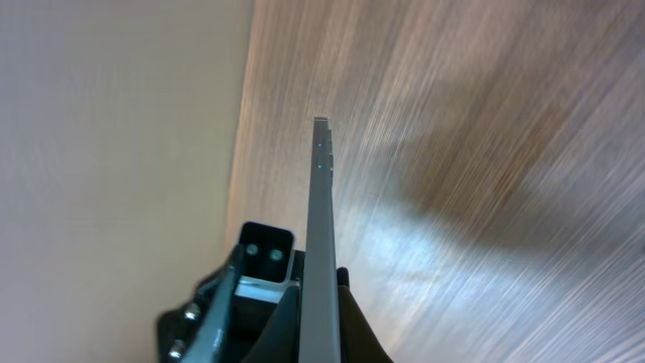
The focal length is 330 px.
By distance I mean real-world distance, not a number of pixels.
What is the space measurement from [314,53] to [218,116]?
20.5 cm

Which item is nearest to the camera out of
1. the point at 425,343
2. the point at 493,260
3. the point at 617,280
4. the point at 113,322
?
the point at 617,280

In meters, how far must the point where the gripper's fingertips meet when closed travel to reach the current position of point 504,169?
0.241

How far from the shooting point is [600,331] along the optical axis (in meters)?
0.252

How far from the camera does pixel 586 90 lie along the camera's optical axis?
225 millimetres

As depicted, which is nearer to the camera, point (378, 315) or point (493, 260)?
point (493, 260)

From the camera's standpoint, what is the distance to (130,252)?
1.767ft

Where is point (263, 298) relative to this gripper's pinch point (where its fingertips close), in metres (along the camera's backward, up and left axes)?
(-0.124, -0.045, 0.037)

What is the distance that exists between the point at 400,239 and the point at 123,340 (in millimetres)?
610

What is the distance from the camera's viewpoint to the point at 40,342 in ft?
1.674

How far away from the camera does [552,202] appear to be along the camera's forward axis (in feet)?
0.834

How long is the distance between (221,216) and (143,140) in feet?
0.788

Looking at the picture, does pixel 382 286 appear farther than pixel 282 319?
Yes

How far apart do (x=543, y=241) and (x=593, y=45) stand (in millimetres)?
148

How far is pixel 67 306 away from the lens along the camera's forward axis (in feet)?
1.667

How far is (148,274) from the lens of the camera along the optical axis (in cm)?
59.6

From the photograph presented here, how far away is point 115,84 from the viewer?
38.7cm

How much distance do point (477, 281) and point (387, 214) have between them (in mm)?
111

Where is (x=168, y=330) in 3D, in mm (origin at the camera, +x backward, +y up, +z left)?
(-261, -120, 121)

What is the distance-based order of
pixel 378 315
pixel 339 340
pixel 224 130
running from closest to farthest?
1. pixel 339 340
2. pixel 378 315
3. pixel 224 130

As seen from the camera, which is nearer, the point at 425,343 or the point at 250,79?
the point at 425,343

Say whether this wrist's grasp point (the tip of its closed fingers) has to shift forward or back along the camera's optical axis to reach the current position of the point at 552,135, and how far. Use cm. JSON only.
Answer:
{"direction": "forward", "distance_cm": 15.0}

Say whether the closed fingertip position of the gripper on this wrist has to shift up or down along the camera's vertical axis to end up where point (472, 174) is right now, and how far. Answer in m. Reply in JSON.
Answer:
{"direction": "up", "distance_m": 0.040}

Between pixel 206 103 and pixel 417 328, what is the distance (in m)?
0.417

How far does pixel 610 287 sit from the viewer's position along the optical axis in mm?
241

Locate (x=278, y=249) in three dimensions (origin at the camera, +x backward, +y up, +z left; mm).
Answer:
(-246, -52, 30)

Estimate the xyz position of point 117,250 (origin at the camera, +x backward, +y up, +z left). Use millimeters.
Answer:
(-519, -112, 323)
